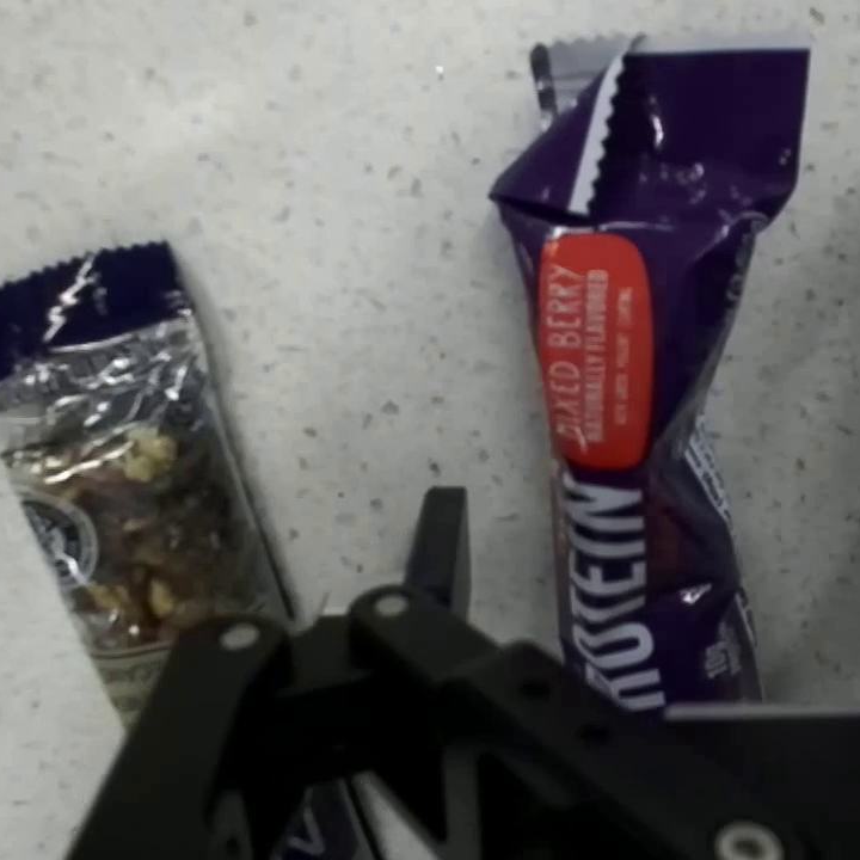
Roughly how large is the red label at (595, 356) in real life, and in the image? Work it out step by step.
True size ≈ 3.7 cm
Edges: (595, 233), (595, 468)
Size in the image = 468 − 233 = 235 px
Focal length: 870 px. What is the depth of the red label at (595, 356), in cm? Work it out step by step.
Depth = focal length × true size ÷ size in the image = 870 × 3.7 ÷ 235 = 13.7 cm
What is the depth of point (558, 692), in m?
0.089
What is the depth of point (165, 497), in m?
0.150
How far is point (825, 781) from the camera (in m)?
0.084
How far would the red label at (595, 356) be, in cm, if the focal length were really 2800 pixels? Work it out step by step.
Depth = focal length × true size ÷ size in the image = 2800 × 3.7 ÷ 235 = 44.1 cm
